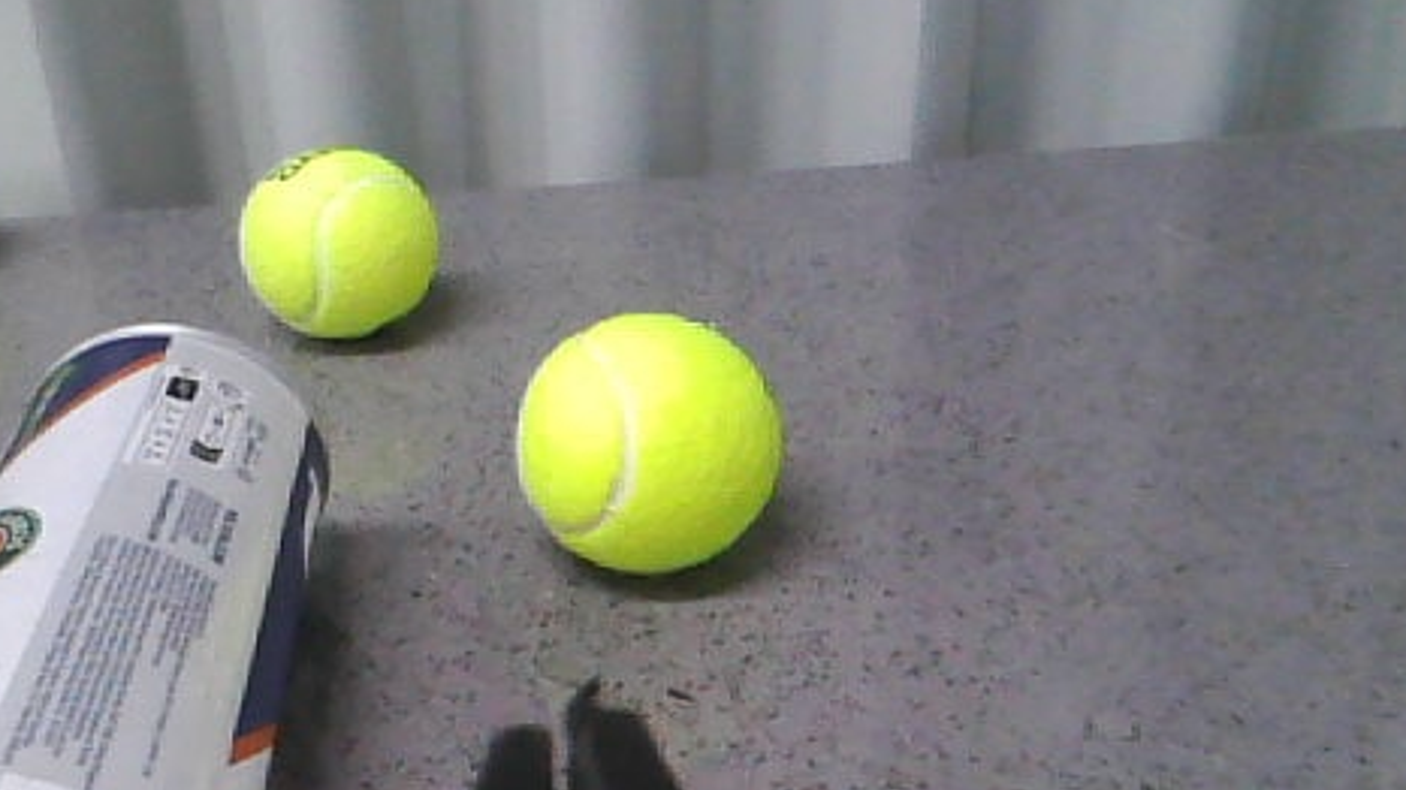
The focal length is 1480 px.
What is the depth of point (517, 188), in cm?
69.8
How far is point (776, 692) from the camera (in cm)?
34.4
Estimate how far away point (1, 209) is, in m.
0.68
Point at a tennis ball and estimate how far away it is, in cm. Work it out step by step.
Pixel: (650, 420)
Opposite edges: (517, 443), (779, 443)
Size in pixels = 779 - 517 = 262 px
True size ~ 6.6 cm
Distance from the camera = focal length * true size / size in pixels = 1480 * 6.6 / 262 = 37.3 cm
